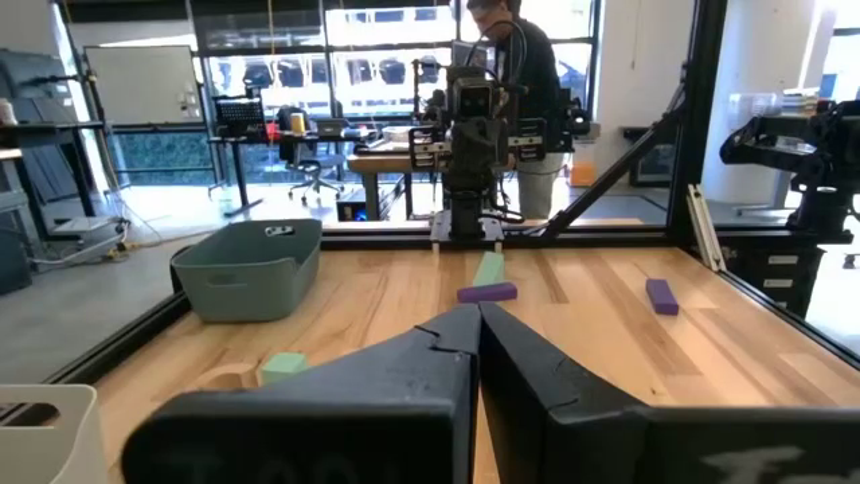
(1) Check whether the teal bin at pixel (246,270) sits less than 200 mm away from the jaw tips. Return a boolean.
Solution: False
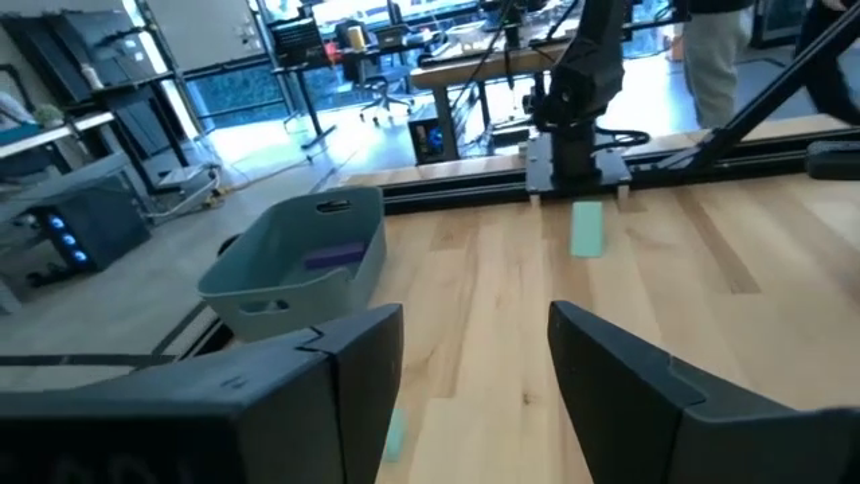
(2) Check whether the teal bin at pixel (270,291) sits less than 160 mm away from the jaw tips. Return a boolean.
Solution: False
